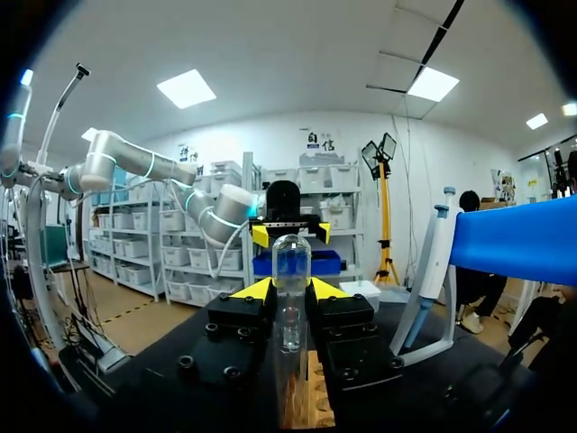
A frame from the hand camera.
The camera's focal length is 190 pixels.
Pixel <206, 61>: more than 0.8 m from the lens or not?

Yes

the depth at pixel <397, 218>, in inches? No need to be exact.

88

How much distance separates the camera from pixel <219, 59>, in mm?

1366

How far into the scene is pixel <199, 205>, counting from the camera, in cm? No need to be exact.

56

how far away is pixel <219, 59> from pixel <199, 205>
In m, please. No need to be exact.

1.77

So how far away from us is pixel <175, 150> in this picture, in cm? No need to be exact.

261

